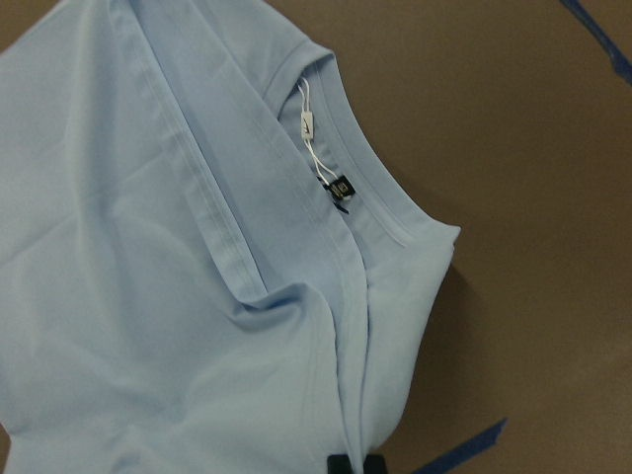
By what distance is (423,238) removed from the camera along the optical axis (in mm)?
295

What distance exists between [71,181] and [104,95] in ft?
0.237

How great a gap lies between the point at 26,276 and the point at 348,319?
273mm

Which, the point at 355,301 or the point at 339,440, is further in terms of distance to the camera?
the point at 355,301

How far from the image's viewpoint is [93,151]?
0.356 m

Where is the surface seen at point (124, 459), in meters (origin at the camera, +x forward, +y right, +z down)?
(0.339, -0.143, 0.167)

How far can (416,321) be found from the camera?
21.9 cm

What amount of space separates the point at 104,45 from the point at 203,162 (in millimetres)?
128

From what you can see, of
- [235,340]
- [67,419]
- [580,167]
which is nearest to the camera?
[580,167]

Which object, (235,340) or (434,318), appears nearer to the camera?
(434,318)

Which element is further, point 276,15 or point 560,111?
point 276,15

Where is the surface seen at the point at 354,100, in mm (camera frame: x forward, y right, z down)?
(313, 25, -93)

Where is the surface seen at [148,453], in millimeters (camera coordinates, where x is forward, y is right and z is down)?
(332, -123, 159)

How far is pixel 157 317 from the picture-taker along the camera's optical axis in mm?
341

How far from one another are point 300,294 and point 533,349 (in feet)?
0.494

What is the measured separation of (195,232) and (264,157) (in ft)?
0.246

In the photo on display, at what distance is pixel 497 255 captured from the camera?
0.289 m

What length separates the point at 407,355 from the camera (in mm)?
203

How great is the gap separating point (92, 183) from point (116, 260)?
64 millimetres

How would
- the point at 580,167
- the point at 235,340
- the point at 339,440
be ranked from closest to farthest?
the point at 339,440 < the point at 580,167 < the point at 235,340

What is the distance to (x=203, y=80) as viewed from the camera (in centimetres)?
33.7

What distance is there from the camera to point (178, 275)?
1.106 feet

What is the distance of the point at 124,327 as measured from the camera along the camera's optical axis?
347mm
